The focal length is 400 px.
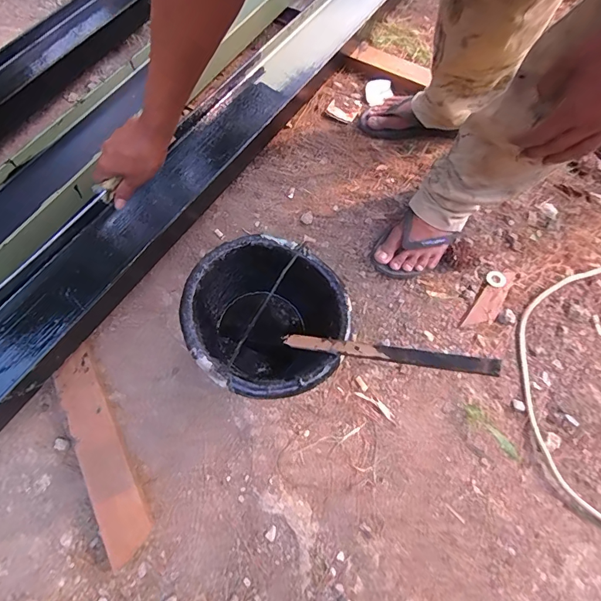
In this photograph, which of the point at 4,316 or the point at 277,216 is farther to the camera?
the point at 277,216

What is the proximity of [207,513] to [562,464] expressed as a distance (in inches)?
22.50

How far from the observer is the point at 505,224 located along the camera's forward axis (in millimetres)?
896

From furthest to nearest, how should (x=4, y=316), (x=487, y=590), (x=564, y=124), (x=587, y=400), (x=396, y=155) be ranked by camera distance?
(x=396, y=155) > (x=587, y=400) > (x=487, y=590) > (x=4, y=316) > (x=564, y=124)

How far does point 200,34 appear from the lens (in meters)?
0.344

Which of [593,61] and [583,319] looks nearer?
[593,61]

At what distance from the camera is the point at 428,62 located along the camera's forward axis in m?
1.066

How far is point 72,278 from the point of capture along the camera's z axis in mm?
658

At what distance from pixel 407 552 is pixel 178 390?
42.6cm

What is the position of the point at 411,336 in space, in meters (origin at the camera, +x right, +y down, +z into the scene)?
(0.194, 0.054, 0.812)

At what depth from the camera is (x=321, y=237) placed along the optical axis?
2.799 feet

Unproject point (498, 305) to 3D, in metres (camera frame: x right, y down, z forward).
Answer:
(0.356, -0.005, 0.838)

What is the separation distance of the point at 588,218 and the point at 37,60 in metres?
1.321

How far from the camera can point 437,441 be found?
0.768m

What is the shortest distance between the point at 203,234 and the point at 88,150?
0.343 metres

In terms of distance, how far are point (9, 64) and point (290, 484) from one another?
1105 mm

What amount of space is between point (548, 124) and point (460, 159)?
257mm

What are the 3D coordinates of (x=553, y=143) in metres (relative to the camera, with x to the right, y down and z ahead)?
(0.274, -0.180, 0.478)

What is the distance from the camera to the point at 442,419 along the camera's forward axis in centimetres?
77.8

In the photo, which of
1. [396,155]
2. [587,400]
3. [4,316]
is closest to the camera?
[4,316]

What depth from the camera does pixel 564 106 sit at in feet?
1.432

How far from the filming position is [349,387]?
0.778m

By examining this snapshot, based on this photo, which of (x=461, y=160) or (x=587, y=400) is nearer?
(x=461, y=160)
